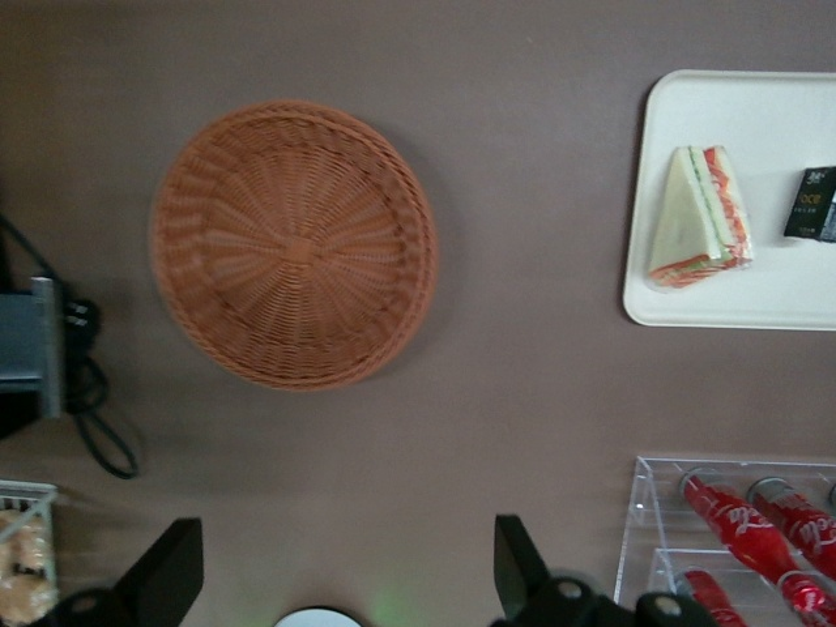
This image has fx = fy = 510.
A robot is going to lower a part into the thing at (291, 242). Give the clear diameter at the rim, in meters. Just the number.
0.272
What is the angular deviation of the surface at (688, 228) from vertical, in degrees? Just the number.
4
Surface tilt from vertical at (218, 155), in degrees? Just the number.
43
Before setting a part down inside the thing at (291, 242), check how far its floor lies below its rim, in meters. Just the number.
0.040
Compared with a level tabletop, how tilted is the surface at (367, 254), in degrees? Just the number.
3
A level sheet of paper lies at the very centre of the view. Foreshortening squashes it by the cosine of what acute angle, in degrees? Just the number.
13
